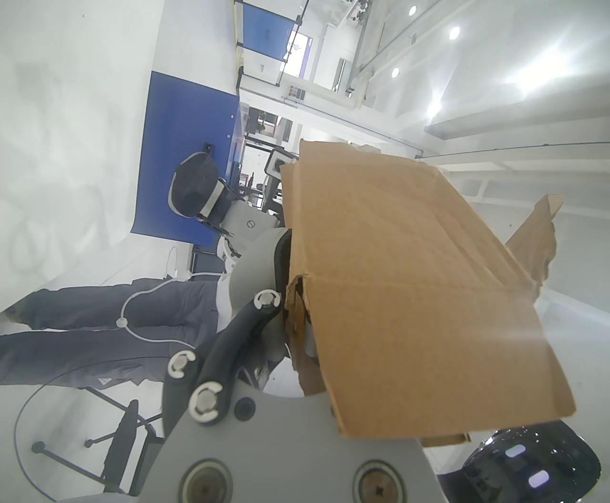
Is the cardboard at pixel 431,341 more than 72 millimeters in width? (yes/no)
Yes.

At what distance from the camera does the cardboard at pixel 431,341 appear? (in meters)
0.07 meters.

